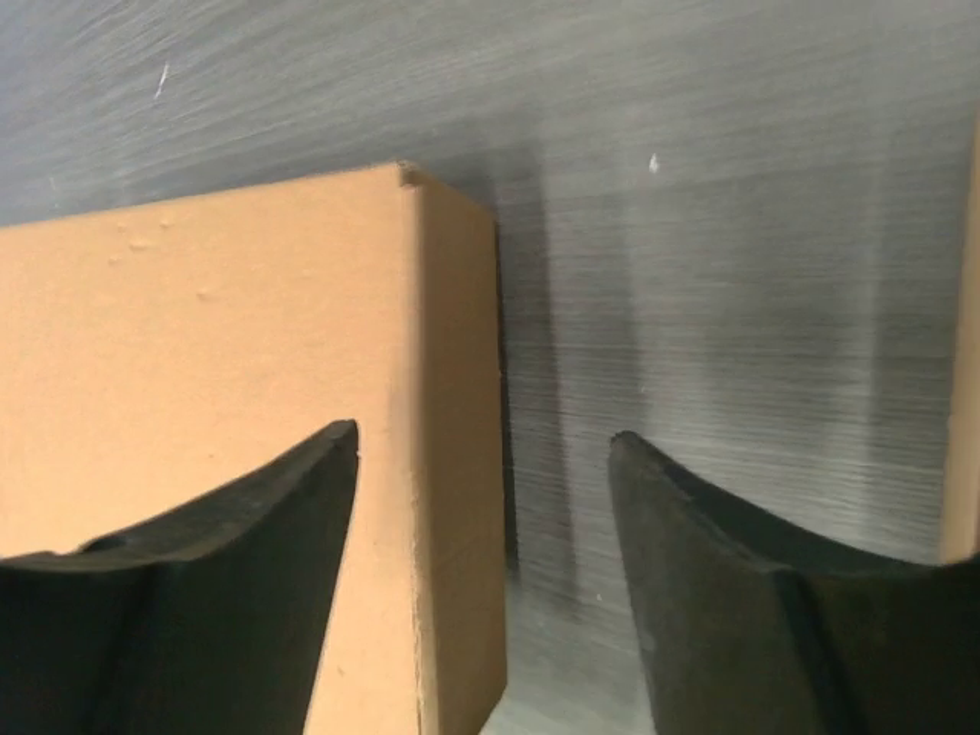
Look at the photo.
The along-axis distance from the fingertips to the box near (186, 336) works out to 55 mm.
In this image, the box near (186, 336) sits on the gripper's left.
